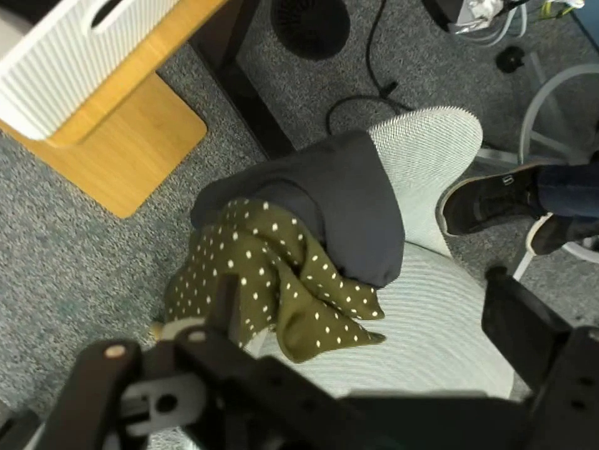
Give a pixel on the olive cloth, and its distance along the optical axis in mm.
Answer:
(250, 262), 311 mm

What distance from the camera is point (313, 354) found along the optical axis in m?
0.37

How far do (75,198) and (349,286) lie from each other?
2.829 feet

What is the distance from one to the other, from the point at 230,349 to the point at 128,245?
1.02 meters

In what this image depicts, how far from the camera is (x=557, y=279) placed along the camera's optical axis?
1425 mm

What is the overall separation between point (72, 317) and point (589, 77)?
1683mm

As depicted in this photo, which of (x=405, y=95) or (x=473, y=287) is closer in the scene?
(x=473, y=287)

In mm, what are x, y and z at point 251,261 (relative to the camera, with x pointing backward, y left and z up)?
(-311, 33, -25)

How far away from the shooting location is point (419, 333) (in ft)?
2.37

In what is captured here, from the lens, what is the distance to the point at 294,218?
0.31m

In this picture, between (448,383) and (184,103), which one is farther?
(184,103)

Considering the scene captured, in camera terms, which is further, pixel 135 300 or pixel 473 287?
pixel 135 300

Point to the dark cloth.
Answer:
(337,199)

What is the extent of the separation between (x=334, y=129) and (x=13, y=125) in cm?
95.5

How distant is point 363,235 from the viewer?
347 mm

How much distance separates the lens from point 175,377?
110 mm

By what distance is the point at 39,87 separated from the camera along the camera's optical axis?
31.3cm

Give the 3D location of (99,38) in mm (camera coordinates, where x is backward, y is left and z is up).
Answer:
(-340, 151, 141)

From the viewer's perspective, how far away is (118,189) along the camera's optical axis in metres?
1.03
